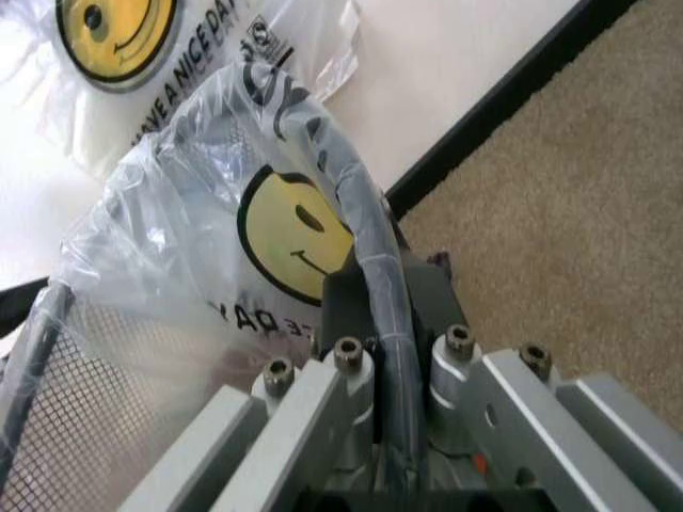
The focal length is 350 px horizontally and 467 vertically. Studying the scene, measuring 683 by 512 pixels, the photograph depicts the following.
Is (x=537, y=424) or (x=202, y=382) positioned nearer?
(x=537, y=424)

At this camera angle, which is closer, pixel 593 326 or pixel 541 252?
pixel 593 326

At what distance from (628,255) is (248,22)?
1.386 feet

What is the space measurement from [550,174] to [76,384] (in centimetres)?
49.0

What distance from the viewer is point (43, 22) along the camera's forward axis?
323 millimetres

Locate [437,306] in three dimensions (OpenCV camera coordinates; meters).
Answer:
(0.030, 0.011, 0.105)

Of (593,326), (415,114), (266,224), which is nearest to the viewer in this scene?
(266,224)

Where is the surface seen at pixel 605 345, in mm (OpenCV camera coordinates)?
(263, 64, 337)

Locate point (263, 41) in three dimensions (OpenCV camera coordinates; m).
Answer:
(-0.077, -0.168, 0.356)

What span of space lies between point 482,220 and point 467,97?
0.412 ft

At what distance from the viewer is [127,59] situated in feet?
1.149

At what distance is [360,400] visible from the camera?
0.087m

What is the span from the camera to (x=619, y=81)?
15.88 inches

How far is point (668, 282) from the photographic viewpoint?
1.053 feet

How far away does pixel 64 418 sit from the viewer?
0.188m

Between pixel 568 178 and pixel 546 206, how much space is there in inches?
1.32

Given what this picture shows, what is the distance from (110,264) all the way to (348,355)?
16.4cm

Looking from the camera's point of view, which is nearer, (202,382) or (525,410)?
(525,410)

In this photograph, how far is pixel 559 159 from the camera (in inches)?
16.74

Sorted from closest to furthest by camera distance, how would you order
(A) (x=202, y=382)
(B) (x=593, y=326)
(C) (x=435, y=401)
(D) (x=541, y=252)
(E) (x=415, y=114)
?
(C) (x=435, y=401) → (A) (x=202, y=382) → (B) (x=593, y=326) → (D) (x=541, y=252) → (E) (x=415, y=114)

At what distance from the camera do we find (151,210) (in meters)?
0.181

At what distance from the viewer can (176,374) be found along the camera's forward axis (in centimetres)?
21.2

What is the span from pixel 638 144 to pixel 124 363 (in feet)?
1.648
